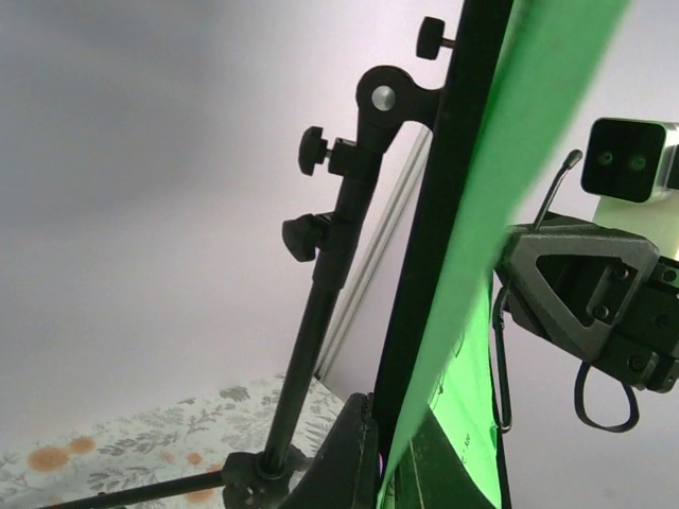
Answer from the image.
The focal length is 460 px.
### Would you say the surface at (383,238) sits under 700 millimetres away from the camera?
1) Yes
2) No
2

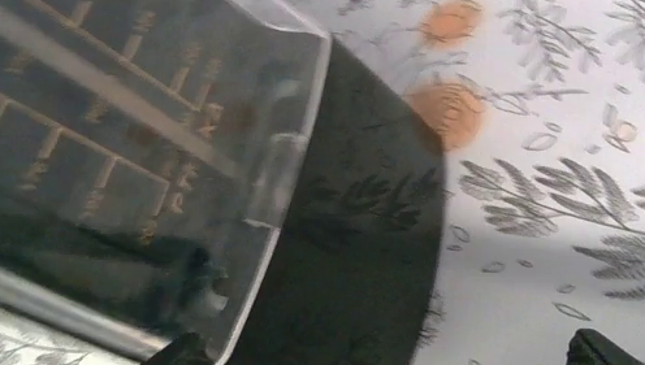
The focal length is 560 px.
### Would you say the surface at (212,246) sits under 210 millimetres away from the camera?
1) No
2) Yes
2

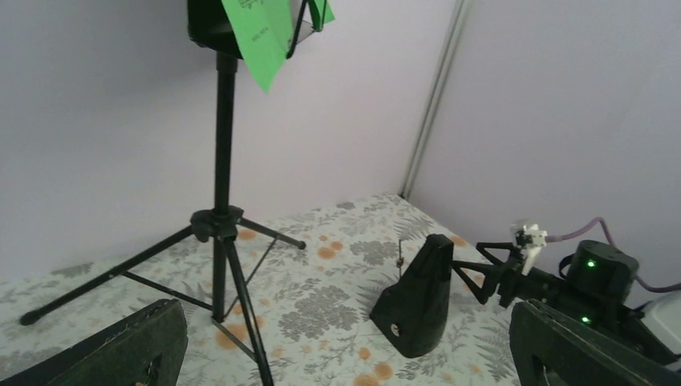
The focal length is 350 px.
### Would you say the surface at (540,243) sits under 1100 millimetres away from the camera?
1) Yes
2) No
1

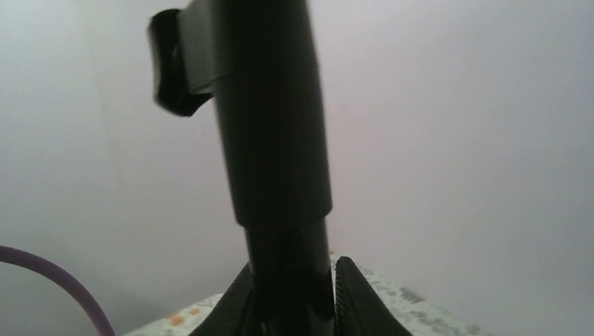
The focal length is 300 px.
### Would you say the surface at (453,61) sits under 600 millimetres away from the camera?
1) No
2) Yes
2

